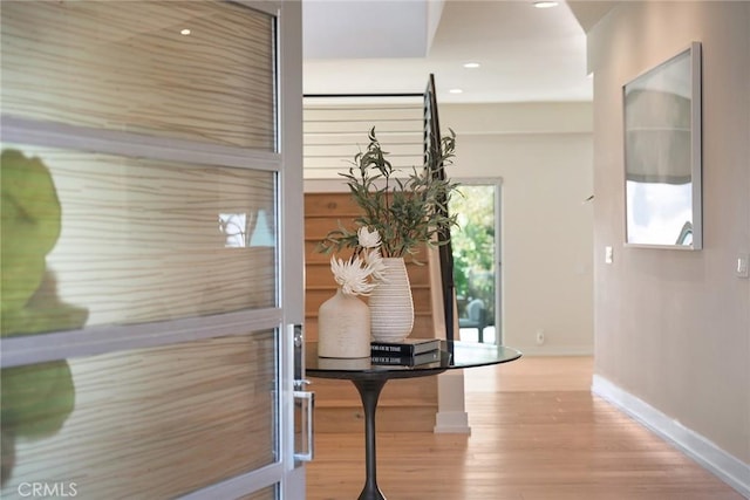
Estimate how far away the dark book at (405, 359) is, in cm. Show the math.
Opposite edges: (371, 360), (440, 358)
Actual size ≈ 21.9 cm
Apparent size = √((440 - 371)² + (360 - 358)²) = 69 px
Focal length ≈ 930 px
Distance from the camera = focal length × actual size / apparent size = 930 × 21.9 / 69 = 295.2 cm
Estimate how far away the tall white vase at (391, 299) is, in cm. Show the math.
Opposite edges: (387, 257), (394, 341)
Actual size ≈ 29.0 cm
Apparent size = √((394 - 387)² + (341 - 257)²) = 84 px
Distance from the camera = focal length × actual size / apparent size = 930 × 29.0 / 84 = 321.1 cm
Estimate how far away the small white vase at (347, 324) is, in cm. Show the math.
Opposite edges: (338, 288), (338, 359)
Actual size ≈ 22.4 cm
Apparent size = 359 - 288 = 71 px
Distance from the camera = focal length × actual size / apparent size = 930 × 22.4 / 71 = 293.4 cm
